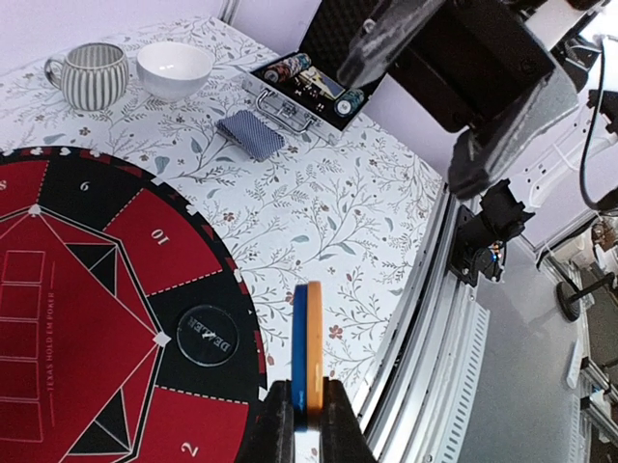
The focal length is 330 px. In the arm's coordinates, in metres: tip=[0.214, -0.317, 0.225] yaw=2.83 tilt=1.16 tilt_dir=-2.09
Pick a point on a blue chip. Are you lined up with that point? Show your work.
Blue chip: pixel (299, 318)
Going straight down, the gripper lands at: (204, 422)
Gap right in the image: about -0.011 m (measured parallel to the ground, though from here the point appears right of the landing spot)
Gap up in the image: about 0.018 m
Image right, in the arm's axes = (cos(yaw), sin(yaw)) = (cos(2.83), sin(2.83)) = (-0.952, 0.307)
Image up, in the arm's axes = (-sin(yaw), cos(yaw)) = (-0.307, -0.952)
Move = gap right * image right + gap up * image up = -0.011 * (-0.952, 0.307) + 0.018 * (-0.307, -0.952) = (0.005, -0.021) m
Target = tip + move = (0.214, -0.317) + (0.005, -0.021) = (0.219, -0.338) m
Distance to move = sqrt(0.005^2 + (-0.021)^2) = 0.022 m
Lined up (within 0.02 m)? 0.022 >= 0.02, so no
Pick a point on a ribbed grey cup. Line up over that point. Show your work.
Ribbed grey cup: pixel (93, 79)
Going straight down, the gripper lands at: (204, 422)
Gap right in the image: about -0.232 m
Gap up in the image: about 0.339 m
Image right, in the arm's axes = (cos(yaw), sin(yaw)) = (cos(2.83), sin(2.83)) = (-0.952, 0.307)
Image up, in the arm's axes = (-sin(yaw), cos(yaw)) = (-0.307, -0.952)
Move = gap right * image right + gap up * image up = -0.232 * (-0.952, 0.307) + 0.339 * (-0.307, -0.952) = (0.117, -0.394) m
Target = tip + move = (0.214, -0.317) + (0.117, -0.394) = (0.331, -0.711) m
Distance to move = sqrt(0.117^2 + (-0.394)^2) = 0.411 m
Already lined up (within 0.02 m)? 0.411 >= 0.02, so no
